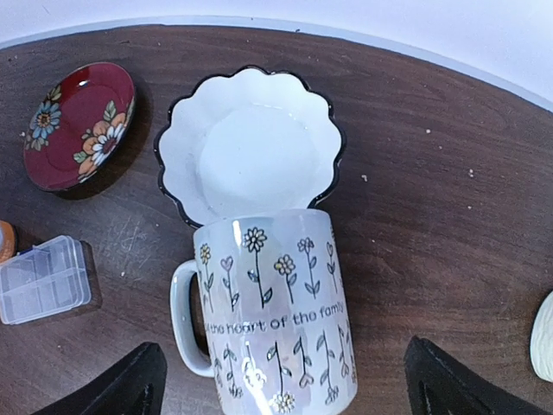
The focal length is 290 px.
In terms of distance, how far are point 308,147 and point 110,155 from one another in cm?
17.9

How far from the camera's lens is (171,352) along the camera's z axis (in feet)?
0.683

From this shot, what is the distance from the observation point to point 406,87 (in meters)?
0.268

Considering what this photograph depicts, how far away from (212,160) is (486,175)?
0.264 meters

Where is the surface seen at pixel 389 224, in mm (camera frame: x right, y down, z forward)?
(90, 16, 232)

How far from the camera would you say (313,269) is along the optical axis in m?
0.146

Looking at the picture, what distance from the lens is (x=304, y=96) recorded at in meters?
0.220

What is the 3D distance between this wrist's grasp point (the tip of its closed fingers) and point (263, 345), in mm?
42

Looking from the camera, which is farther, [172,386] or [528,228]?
[528,228]

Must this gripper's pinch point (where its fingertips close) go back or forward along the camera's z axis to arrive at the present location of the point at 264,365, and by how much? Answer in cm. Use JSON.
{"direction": "forward", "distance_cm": 3.6}

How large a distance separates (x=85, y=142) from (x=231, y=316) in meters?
0.241

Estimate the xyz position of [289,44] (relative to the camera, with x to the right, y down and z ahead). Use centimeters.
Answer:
(1.0, -17.4, 28.5)

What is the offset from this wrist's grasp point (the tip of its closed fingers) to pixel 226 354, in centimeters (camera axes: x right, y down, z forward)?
(-2.9, 2.2, 4.4)

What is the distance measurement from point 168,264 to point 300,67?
22.5 centimetres

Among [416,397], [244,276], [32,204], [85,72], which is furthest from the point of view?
[85,72]

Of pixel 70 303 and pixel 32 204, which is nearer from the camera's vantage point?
pixel 70 303

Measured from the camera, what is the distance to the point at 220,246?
146mm

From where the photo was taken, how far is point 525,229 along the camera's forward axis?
22.7 centimetres

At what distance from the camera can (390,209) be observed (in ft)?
0.772

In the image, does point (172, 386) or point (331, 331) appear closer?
point (331, 331)

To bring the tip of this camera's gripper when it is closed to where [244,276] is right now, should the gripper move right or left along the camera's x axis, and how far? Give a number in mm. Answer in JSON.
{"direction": "left", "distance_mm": 19}

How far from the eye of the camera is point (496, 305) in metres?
0.210

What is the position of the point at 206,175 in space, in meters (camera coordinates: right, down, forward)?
(-0.061, -0.025, 0.237)

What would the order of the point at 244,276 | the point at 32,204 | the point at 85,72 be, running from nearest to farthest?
the point at 244,276, the point at 32,204, the point at 85,72

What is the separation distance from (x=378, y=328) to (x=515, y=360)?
6.33 inches

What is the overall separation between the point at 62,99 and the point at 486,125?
487 millimetres

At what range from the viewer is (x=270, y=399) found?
0.407 ft
